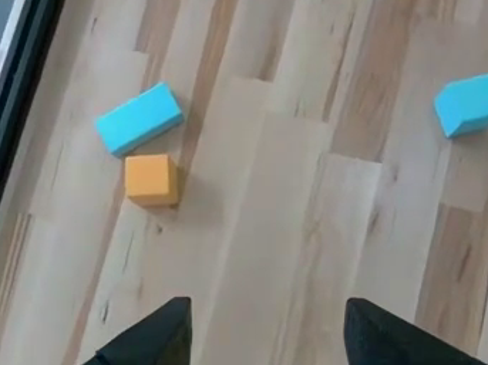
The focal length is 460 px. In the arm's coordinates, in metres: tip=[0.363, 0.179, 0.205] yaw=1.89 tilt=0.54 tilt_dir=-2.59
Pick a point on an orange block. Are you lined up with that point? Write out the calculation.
Orange block: at (152, 179)
Spot straight below the gripper: (293, 321)
Gap right in the image ≈ -0.092 m
Gap up in the image ≈ 0.097 m
Image right, in the arm's axes = (cos(yaw), sin(yaw)) = (cos(1.89), sin(1.89)) = (-0.314, 0.949)
Image up, in the arm's axes = (-sin(yaw), cos(yaw)) = (-0.949, -0.314)
Move = gap right * image right + gap up * image up = -0.092 * (-0.314, 0.949) + 0.097 * (-0.949, -0.314) = (-0.063, -0.118) m
Target = tip + move = (0.363, 0.179) + (-0.063, -0.118) = (0.300, 0.061) m
Distance to move = sqrt((-0.063)^2 + (-0.118)^2) = 0.134 m
Lined up (within 0.02 m)? 0.134 >= 0.02, so no
